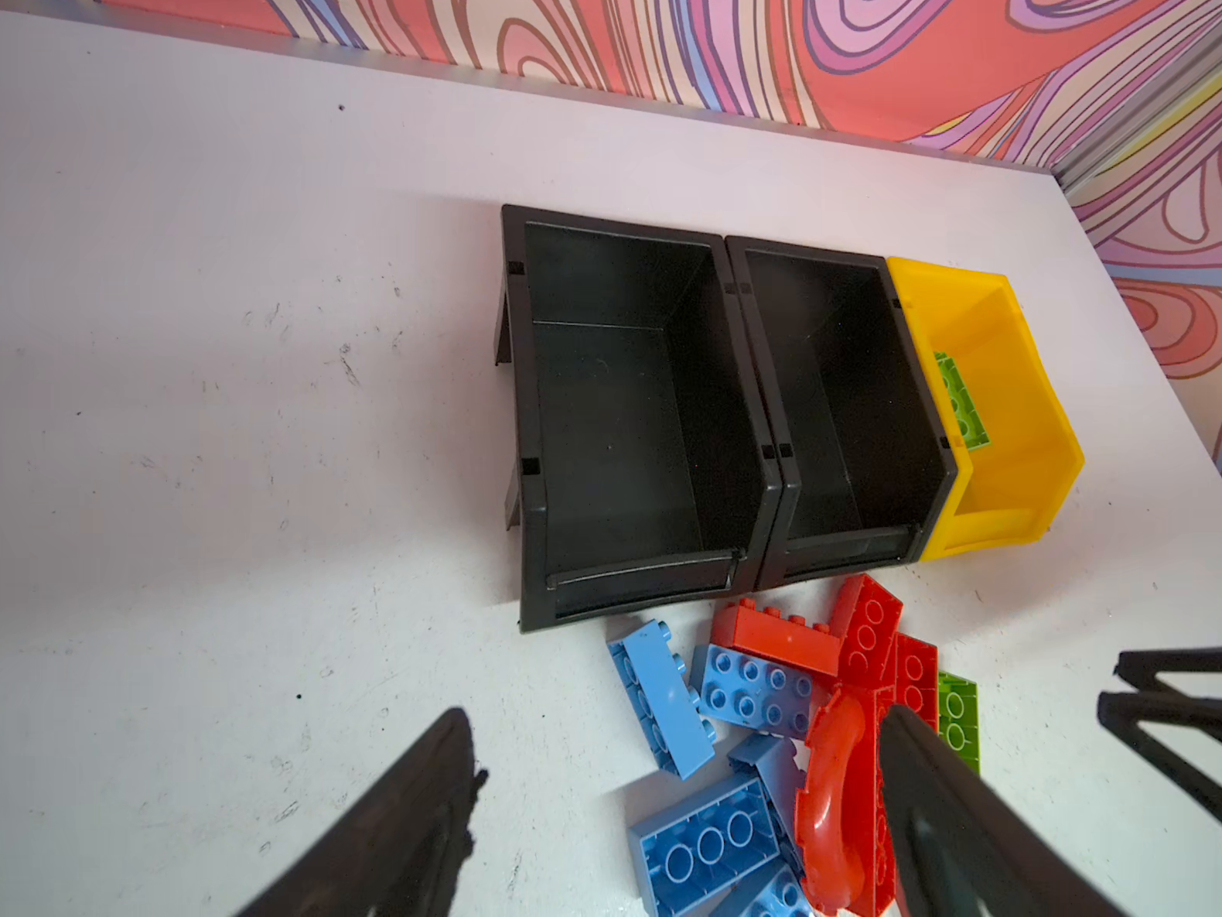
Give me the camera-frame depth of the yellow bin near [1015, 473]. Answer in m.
0.388 meters from the camera.
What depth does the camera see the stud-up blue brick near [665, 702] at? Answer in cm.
The stud-up blue brick near [665, 702] sits about 25.0 centimeters away.
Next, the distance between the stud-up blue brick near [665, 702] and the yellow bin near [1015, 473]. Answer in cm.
That's roughly 30.9 centimeters.
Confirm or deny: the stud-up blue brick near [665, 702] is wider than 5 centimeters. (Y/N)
N
